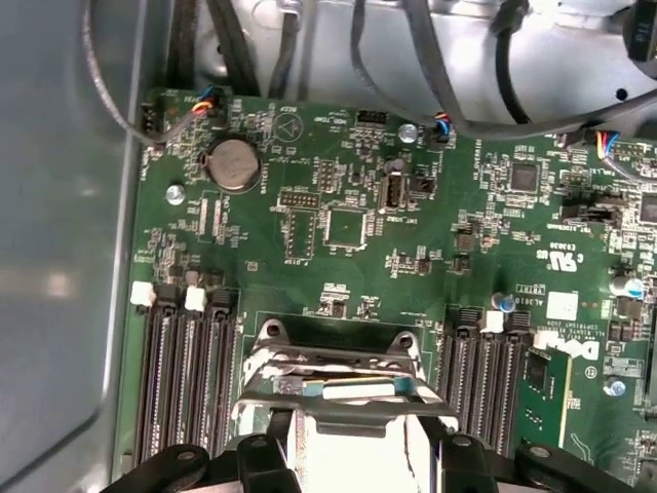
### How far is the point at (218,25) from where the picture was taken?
0.177 m or so.

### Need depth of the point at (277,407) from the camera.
It's about 0.129 m away.

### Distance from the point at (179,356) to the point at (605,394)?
Around 0.183 m.

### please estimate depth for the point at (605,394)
Looks like 0.174 m.

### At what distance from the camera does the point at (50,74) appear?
0.116 m.

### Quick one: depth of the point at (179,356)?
0.167 m from the camera.

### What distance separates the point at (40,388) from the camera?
It's roughly 0.124 m from the lens.

